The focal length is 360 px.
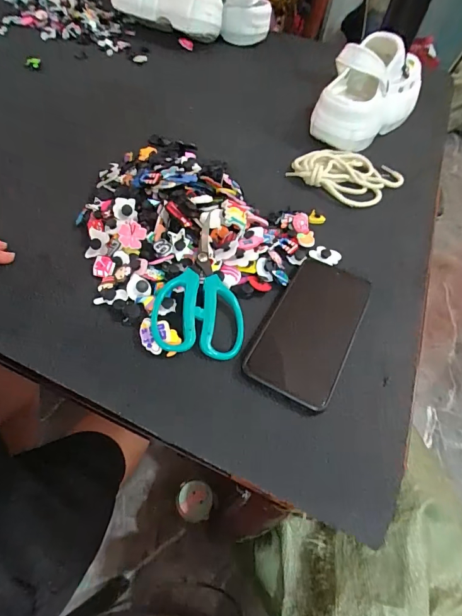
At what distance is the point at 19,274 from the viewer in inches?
13.72

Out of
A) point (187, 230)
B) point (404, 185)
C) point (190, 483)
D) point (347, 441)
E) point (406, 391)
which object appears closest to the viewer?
point (347, 441)

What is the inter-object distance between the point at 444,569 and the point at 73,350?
0.576 meters

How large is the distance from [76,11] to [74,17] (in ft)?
0.069

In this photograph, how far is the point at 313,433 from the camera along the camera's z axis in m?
0.284

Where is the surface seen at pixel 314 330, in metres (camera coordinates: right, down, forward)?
(0.084, 0.025, 0.375)

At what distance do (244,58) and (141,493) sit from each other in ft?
3.618

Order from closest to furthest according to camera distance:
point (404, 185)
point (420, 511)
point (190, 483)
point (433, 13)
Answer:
point (420, 511) → point (404, 185) → point (190, 483) → point (433, 13)

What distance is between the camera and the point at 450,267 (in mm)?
1616

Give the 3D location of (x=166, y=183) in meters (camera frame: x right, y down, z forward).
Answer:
(-0.077, -0.142, 0.415)

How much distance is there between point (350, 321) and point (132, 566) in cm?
83.1

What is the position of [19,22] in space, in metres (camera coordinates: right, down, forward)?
(-0.470, -0.624, 0.785)

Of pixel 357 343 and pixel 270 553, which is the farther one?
pixel 270 553

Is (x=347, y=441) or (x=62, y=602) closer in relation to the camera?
(x=347, y=441)

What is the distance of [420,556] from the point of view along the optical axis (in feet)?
1.469

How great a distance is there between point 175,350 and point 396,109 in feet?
1.818

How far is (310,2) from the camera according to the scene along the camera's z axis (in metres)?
1.574

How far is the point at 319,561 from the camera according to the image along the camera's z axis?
494mm

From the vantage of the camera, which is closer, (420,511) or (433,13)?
(420,511)

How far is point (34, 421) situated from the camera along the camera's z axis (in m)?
0.620

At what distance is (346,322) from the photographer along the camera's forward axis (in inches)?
14.80

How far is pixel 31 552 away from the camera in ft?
1.327

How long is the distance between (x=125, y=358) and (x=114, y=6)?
903 millimetres
